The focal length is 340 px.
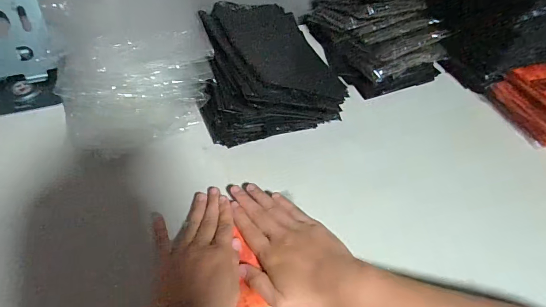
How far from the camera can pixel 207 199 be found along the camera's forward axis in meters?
0.443

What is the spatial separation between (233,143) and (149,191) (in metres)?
0.145

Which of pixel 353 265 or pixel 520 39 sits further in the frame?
pixel 520 39

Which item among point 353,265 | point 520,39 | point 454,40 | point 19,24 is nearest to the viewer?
point 353,265

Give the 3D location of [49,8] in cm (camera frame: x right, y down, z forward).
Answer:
(-33.4, -21.7, 47.4)

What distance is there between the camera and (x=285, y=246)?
1.278 ft

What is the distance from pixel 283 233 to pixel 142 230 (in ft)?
0.705

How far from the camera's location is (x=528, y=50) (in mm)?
550

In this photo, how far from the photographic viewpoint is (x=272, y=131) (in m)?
0.500

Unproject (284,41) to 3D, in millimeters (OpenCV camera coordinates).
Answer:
(18, -194, 584)

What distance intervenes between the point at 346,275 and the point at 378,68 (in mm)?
355

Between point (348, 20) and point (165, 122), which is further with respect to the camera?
point (348, 20)

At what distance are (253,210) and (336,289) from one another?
137 millimetres

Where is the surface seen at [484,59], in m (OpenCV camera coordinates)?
(0.341, -0.154, 0.578)

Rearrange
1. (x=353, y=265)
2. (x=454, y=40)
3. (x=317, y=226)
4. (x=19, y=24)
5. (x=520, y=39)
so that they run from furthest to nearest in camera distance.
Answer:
(x=454, y=40)
(x=520, y=39)
(x=19, y=24)
(x=317, y=226)
(x=353, y=265)

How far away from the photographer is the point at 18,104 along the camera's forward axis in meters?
0.528

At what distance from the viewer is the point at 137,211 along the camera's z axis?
48.3cm

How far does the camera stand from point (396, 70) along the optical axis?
0.586m

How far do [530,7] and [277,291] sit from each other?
0.503 metres

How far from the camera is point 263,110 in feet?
1.552

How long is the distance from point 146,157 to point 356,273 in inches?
13.05

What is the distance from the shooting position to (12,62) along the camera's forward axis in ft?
1.579

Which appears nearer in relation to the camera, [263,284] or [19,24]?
[263,284]
